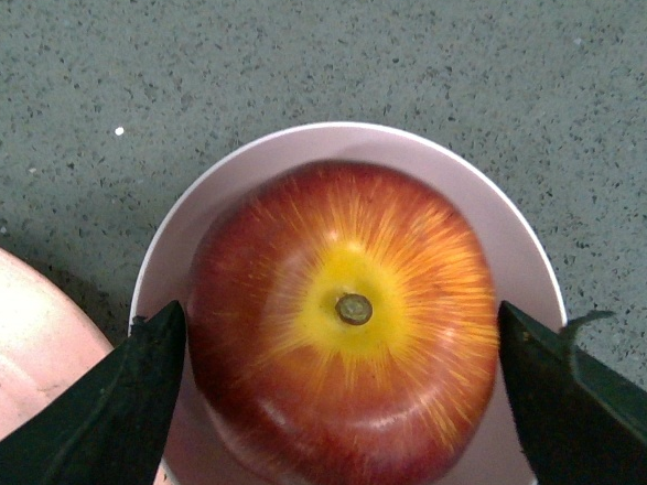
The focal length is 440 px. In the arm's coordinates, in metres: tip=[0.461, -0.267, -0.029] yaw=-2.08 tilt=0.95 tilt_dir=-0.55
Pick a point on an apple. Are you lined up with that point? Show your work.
Apple: pixel (344, 319)
Spot straight below the gripper: (338, 316)
Offset right in the picture ≈ -0.001 m
Offset up in the picture ≈ -0.004 m
Picture right, in the arm's axes = (cos(yaw), sin(yaw)) = (cos(-2.08), sin(-2.08)) = (-0.487, -0.873)
Picture up, in the arm's axes = (-sin(yaw), cos(yaw)) = (0.873, -0.487)
Move = offset right * picture right + offset up * picture up = -0.001 * (-0.487, -0.873) + (-0.004) * (0.873, -0.487) = (-0.003, 0.003) m
Goal = tip + move = (0.461, -0.267) + (-0.003, 0.003) = (0.458, -0.264) m
Distance to move = sqrt((-0.003)^2 + 0.003^2) = 0.004 m
Lined up (within 0.02 m)? 0.004 < 0.02, so yes
